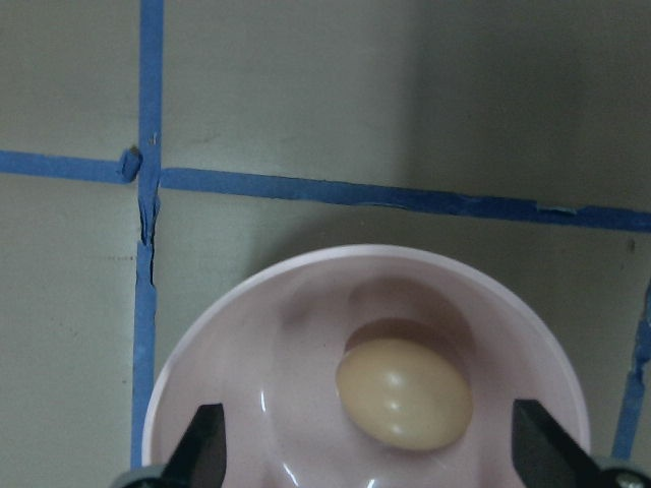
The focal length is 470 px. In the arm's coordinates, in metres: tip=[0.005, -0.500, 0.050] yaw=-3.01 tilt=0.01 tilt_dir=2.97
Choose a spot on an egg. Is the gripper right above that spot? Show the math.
Egg: at (403, 393)
Where the gripper would land: (358, 373)
Offset right in the picture: about 0.017 m
Offset up in the picture: about -0.006 m
Picture right, in the arm's axes = (cos(yaw), sin(yaw)) = (cos(-3.01), sin(-3.01)) = (-0.991, -0.131)
Picture up, in the arm's axes = (-sin(yaw), cos(yaw)) = (0.131, -0.991)
Move = offset right * picture right + offset up * picture up = 0.017 * (-0.991, -0.131) + (-0.006) * (0.131, -0.991) = (-0.018, 0.004) m
Goal = tip + move = (0.005, -0.500) + (-0.018, 0.004) = (-0.013, -0.496) m
Length of the move = sqrt((-0.018)^2 + 0.004^2) = 0.018 m
Lined up (within 0.02 m)? 0.018 < 0.02, so yes
